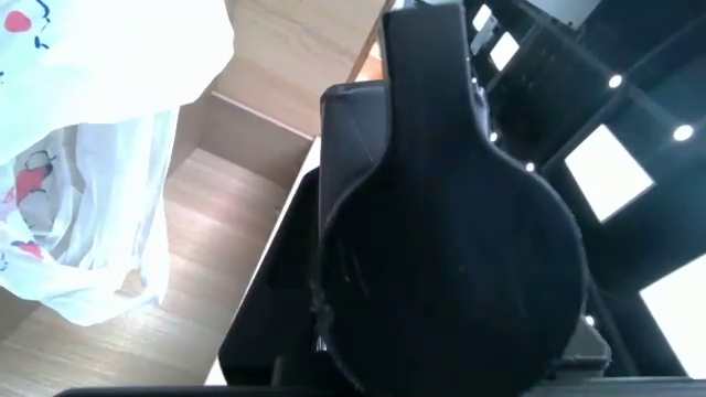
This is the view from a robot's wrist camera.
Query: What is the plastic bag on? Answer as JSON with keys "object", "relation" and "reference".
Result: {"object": "plastic bag", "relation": "on", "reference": "wooden surface"}
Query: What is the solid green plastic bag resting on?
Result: The bag is white with printed designs, not solid green.
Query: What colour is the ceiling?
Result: The ceiling is black or very dark, with bright white lights.
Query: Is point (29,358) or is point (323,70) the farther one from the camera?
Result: Point (323,70)
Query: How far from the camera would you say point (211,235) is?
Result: Around 67.5 cm
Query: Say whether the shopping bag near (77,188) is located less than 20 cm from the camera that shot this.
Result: No
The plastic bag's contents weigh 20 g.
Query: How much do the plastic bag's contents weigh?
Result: 20 g
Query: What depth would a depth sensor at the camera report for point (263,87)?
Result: Around 74.2 cm
